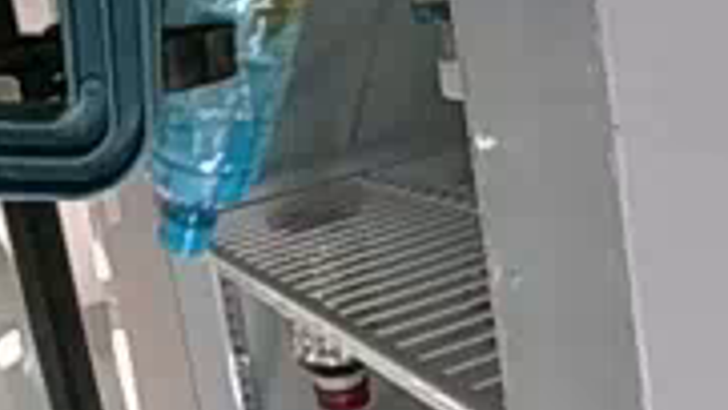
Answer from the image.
What is the distance between the camera and the point at (259, 223)? A rough figure will do. 636 mm
Can you tell how far the point at (327, 291) is from the camera? A rough figure will do. 469 mm
Roughly how far is the point at (146, 387) from the point at (10, 239) in the actual scene? A rough figure will do. 161 mm
Is the point at (512, 202) farther from the camera than the point at (10, 239), or is it the other way around? The point at (10, 239)
In three-dimensional space, how far apart are the point at (327, 291) and the point at (512, 202)? A rough figure will do. 283 mm
What is the distance between the point at (713, 219) and the point at (705, 299), measured point to point? A rough figure will do. 16 mm
Tell me the distance from the viewpoint to the point at (146, 387). A rough figure will do. 684 mm
